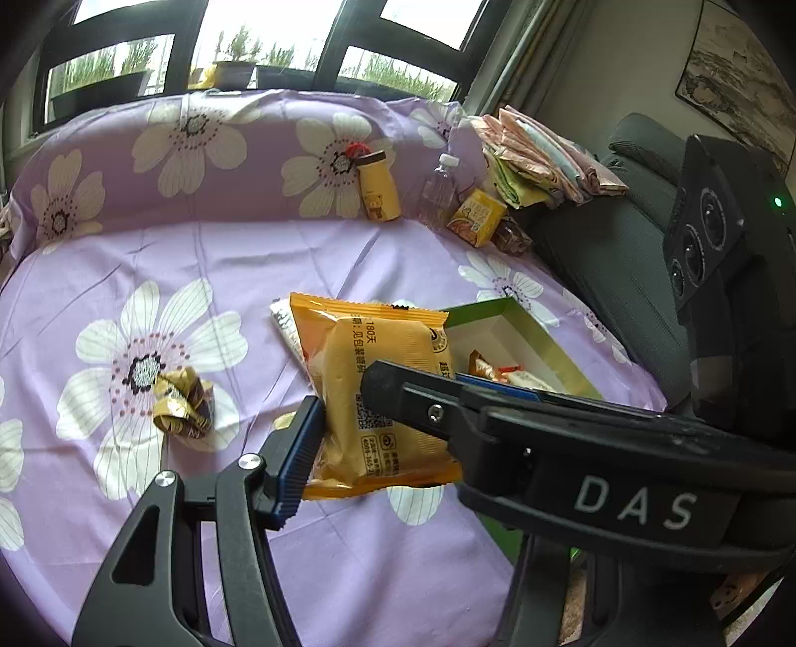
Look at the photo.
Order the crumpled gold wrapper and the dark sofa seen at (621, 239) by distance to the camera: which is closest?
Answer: The crumpled gold wrapper
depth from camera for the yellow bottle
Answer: About 55.3 cm
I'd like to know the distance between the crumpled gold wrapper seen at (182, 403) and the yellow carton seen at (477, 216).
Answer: About 63.8 cm
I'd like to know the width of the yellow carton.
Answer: About 9.5 cm
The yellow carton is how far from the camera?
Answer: About 63.3 cm
